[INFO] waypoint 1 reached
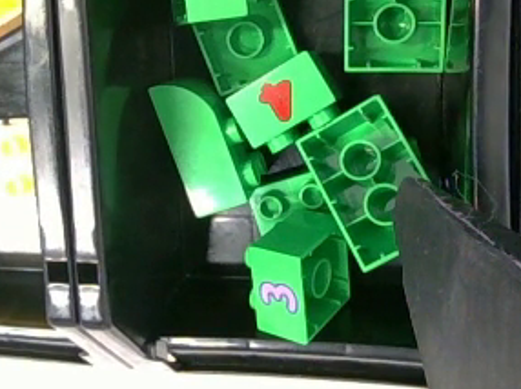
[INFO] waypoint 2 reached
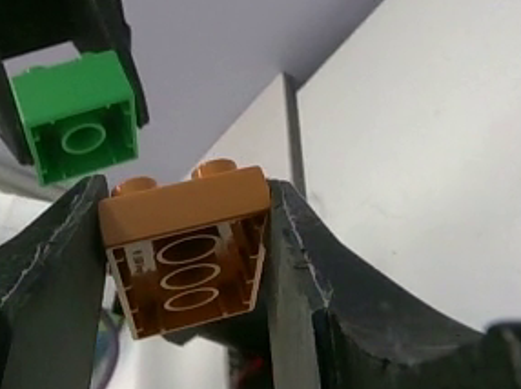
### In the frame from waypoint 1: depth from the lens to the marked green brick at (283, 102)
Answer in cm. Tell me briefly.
Roughly 22.8 centimeters from the viewpoint.

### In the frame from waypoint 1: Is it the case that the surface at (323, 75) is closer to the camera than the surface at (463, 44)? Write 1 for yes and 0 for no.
0

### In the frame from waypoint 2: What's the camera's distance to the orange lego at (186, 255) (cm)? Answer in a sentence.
That's 14.2 centimeters.

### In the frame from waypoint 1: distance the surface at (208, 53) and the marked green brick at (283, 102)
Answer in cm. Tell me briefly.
About 3.6 centimeters apart.

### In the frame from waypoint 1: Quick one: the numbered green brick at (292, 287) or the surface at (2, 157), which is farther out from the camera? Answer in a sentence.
The surface at (2, 157) lies farther out.

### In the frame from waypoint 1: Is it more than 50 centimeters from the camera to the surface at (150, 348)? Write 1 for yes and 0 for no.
0

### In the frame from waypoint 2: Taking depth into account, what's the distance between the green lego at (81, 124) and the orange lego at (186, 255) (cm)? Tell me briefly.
~7.3 centimeters

